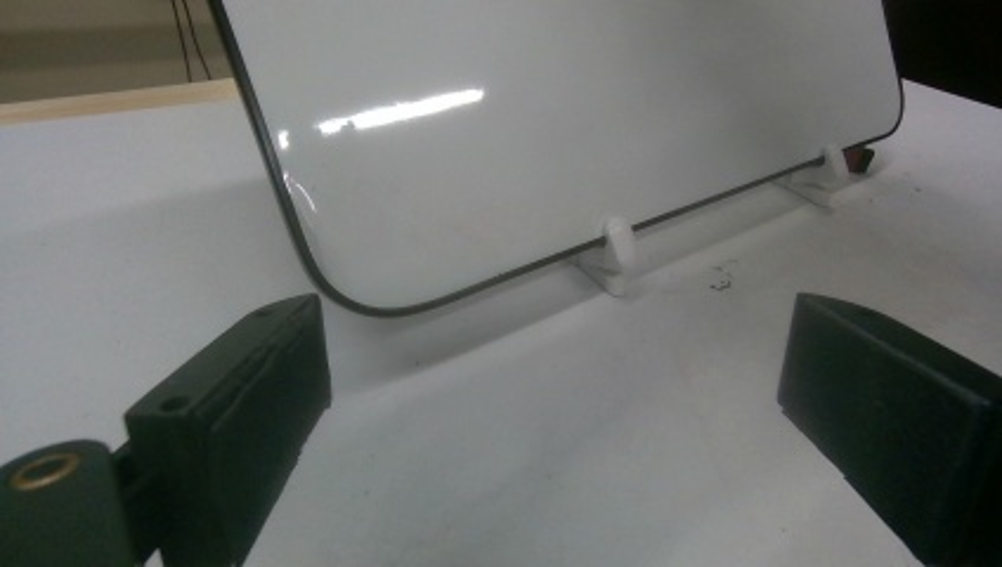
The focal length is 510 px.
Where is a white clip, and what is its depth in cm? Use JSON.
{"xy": [606, 263], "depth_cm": 22.7}
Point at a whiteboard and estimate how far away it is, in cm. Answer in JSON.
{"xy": [473, 124], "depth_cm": 19.5}
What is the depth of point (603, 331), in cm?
22.0
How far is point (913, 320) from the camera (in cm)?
24.1
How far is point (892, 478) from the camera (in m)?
0.075
